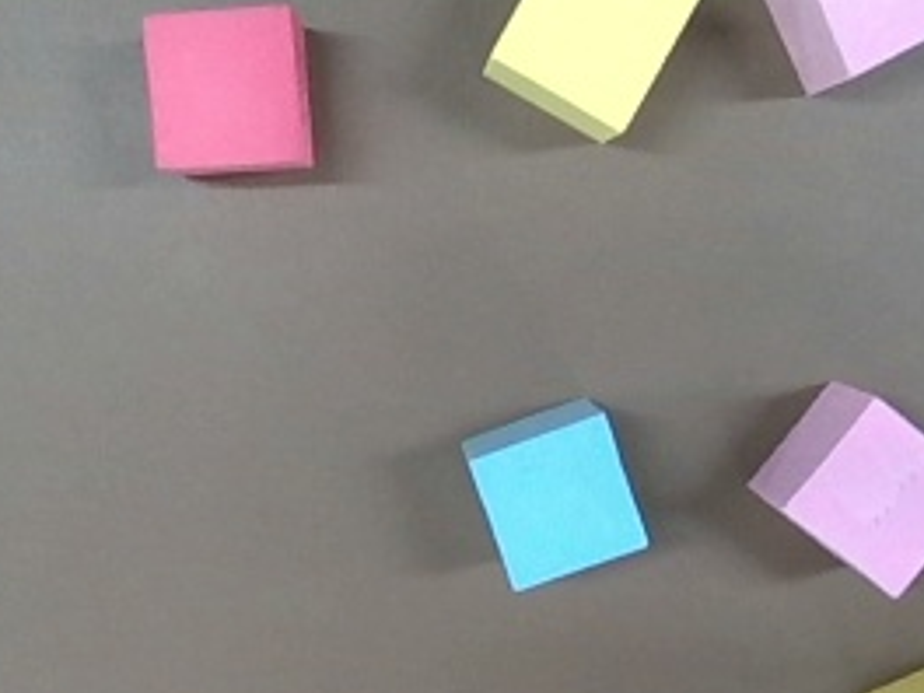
Does a 80 millimeters opening suffice to grasp the blue block near (544, 470) across its width?
[A] Yes
[B] No
A
